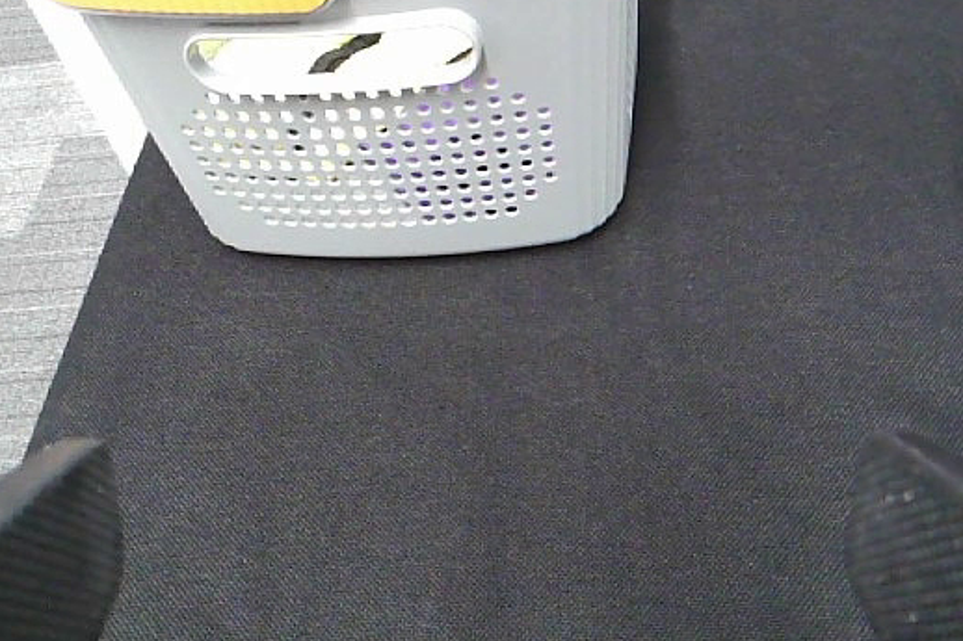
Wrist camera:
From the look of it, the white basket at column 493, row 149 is 0.395 m from the camera.
